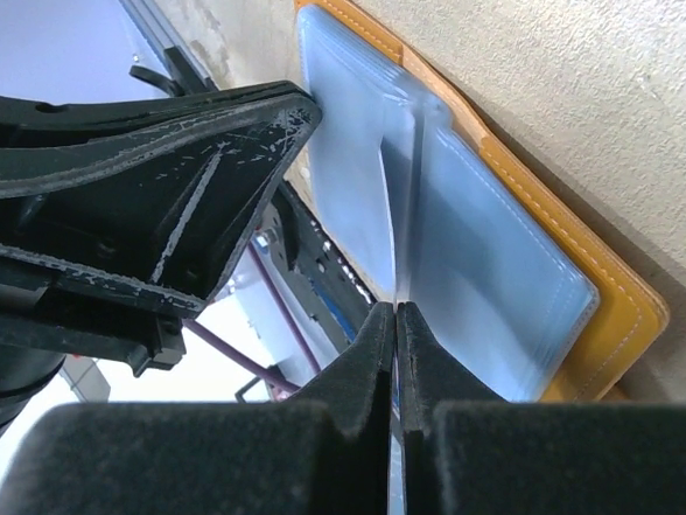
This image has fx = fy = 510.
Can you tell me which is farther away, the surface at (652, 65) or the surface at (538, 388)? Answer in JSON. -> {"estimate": "surface at (538, 388)"}
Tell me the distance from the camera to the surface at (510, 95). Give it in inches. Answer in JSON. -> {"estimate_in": 4.5}
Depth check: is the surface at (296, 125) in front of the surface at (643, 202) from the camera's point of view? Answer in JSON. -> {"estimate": false}
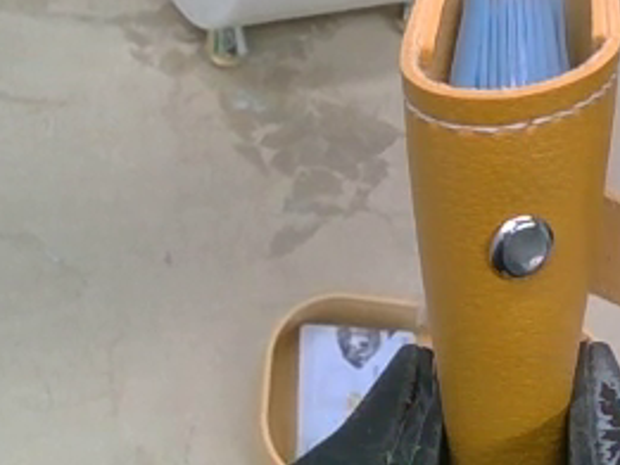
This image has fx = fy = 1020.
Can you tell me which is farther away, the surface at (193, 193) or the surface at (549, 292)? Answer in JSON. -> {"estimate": "surface at (193, 193)"}
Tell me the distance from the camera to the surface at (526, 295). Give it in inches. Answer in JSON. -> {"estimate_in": 3.9}
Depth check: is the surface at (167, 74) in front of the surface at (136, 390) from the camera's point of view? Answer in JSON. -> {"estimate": false}
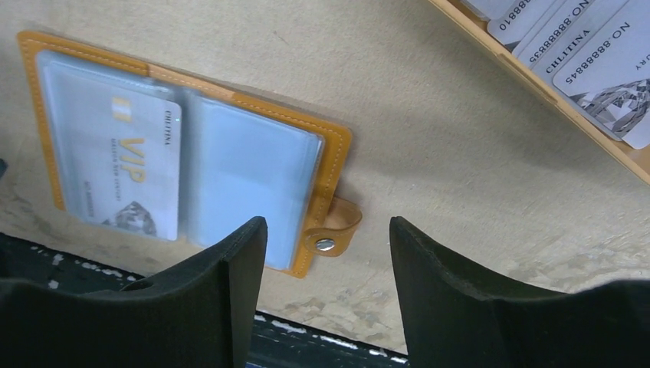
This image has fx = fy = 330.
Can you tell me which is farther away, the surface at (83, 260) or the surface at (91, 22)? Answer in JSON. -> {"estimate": "surface at (83, 260)"}
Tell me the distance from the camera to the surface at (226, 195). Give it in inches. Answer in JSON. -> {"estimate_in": 6.9}
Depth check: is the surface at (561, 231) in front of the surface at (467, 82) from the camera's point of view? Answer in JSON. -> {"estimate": false}
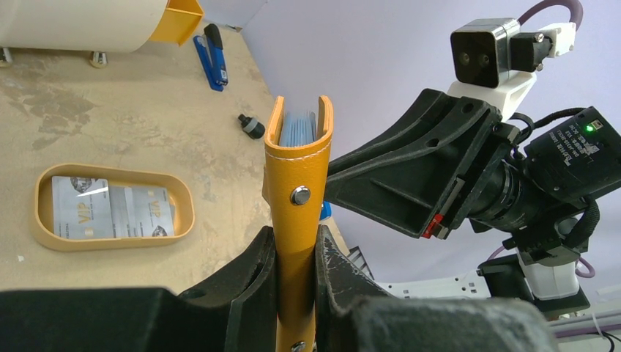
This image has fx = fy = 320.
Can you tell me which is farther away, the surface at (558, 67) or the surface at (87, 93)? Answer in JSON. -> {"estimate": "surface at (558, 67)"}
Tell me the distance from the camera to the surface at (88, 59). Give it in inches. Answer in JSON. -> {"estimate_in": 20.0}
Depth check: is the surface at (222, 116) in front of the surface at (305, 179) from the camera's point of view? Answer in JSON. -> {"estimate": false}
